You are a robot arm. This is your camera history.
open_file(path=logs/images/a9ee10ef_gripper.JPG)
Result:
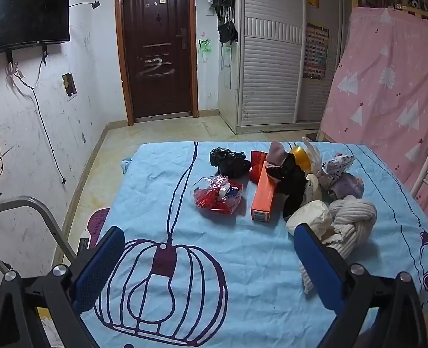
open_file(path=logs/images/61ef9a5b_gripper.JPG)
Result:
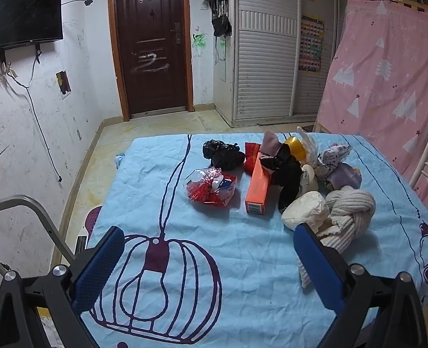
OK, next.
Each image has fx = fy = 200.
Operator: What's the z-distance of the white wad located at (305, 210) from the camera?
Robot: 20.5 centimetres.
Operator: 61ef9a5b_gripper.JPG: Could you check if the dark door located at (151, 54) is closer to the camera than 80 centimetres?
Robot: No.
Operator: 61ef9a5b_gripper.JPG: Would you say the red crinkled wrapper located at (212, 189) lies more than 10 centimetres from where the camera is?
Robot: Yes.
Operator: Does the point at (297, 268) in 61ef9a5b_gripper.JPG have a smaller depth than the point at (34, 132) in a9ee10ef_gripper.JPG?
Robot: Yes.
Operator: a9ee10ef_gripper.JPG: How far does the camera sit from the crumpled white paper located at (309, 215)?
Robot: 21.1 centimetres.
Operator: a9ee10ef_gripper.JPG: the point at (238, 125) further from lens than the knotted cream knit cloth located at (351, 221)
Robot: Yes.
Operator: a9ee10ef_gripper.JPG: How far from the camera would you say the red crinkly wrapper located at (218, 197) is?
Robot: 26.1 centimetres.
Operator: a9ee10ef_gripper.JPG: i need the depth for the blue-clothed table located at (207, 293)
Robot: 18.0 centimetres.
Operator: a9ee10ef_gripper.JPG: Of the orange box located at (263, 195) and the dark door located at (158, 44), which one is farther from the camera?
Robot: The dark door.
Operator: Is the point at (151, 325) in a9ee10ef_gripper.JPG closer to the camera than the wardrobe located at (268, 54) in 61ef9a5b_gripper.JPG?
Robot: Yes.
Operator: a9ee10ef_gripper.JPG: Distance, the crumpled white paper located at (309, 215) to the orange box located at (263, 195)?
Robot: 6.9 centimetres.
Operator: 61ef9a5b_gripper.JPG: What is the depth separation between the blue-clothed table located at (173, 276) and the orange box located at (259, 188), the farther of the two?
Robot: 6.8 centimetres.
